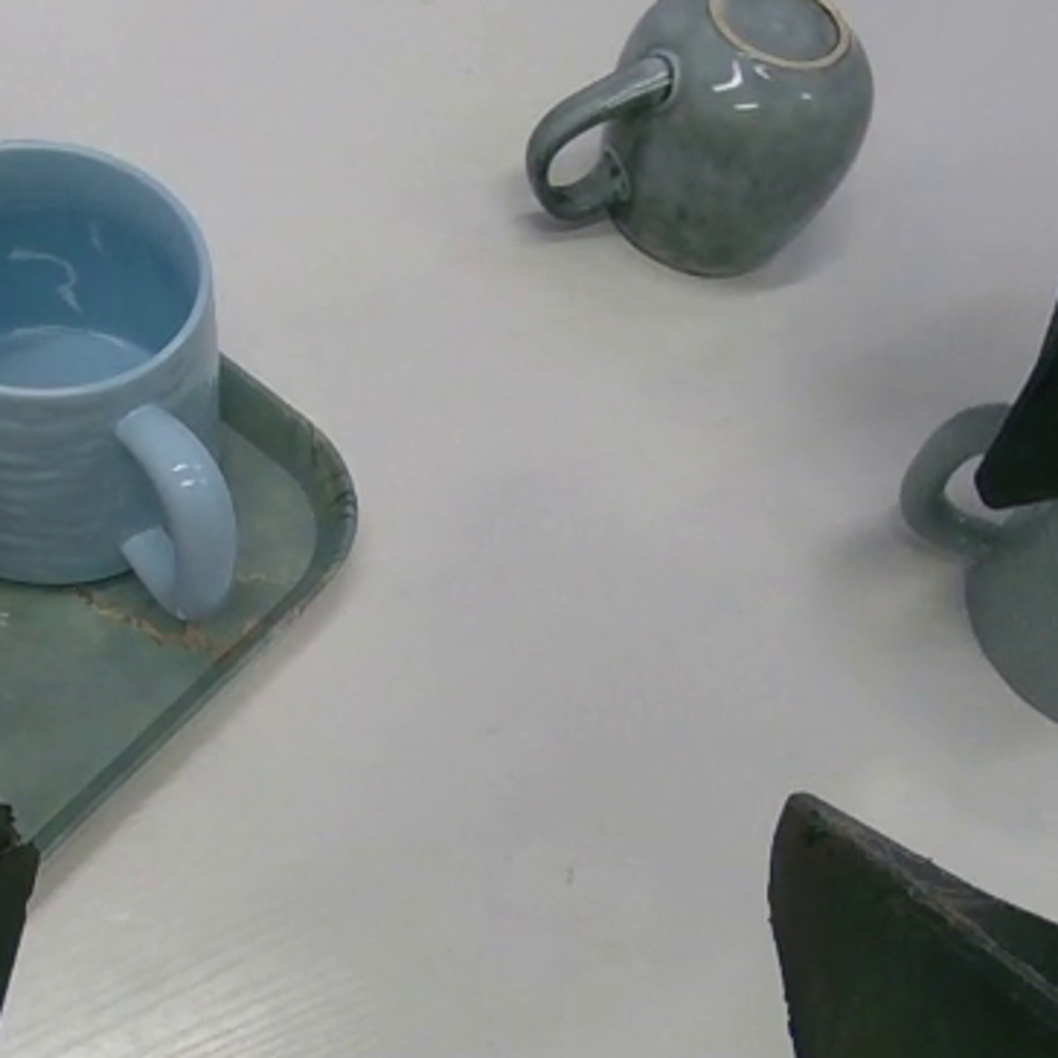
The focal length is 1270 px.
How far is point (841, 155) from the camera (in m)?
0.452
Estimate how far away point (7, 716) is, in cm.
36.1
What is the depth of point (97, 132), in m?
0.475
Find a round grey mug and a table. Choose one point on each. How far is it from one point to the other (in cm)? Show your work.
Round grey mug: pixel (736, 149), depth ≈ 43.9 cm
Table: pixel (399, 832), depth ≈ 37.3 cm
Offset in the image plane ≈ 25.8 cm
Depth offset = 43.9 - 37.3 = 6.6 cm
Distance = √(offset in the image plane² + depth offset²) = √(25.8² + 6.6²) = 26.6 cm
